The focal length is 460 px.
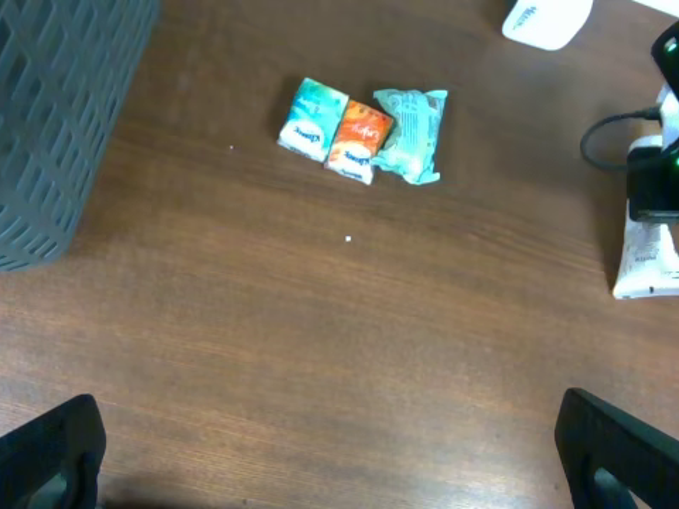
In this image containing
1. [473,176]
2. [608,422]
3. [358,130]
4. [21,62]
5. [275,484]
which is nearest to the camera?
[608,422]

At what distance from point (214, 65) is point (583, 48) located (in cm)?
47.6

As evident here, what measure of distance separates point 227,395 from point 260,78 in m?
0.329

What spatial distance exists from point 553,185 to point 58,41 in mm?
505

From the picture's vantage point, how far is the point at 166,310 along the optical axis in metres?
0.420

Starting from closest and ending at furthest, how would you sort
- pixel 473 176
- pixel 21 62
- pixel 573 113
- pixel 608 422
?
pixel 608 422
pixel 21 62
pixel 473 176
pixel 573 113

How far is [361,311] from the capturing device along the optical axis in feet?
1.506

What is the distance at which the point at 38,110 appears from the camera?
0.284 m

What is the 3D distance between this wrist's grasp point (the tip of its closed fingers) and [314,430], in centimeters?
35.4

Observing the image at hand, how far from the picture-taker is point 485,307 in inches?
19.27

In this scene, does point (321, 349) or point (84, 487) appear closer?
point (84, 487)

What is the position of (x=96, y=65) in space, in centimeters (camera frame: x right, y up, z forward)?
(-18.9, 14.7, 35.3)

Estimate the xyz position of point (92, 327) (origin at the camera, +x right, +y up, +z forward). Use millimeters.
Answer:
(-220, -65, 404)

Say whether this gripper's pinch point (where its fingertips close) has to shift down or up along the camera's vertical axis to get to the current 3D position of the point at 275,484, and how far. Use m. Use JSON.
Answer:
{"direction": "down", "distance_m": 0.171}

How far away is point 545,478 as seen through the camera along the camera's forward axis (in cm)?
46.0

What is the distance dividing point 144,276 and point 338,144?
22.6 cm

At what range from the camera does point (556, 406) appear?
480mm

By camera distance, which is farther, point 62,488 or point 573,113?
point 573,113

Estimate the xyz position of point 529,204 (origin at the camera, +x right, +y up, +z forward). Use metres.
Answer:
(0.219, 0.058, 0.531)

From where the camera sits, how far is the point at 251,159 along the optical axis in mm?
471

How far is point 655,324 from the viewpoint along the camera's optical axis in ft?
1.738

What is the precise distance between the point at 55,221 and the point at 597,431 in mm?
394

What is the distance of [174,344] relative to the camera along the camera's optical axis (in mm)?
415

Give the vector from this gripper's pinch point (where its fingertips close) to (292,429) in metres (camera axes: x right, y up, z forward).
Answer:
(-0.042, -0.126, 0.325)

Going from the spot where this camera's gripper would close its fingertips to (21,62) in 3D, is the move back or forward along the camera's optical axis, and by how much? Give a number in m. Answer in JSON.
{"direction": "forward", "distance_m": 0.155}

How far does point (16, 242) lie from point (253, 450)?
255mm
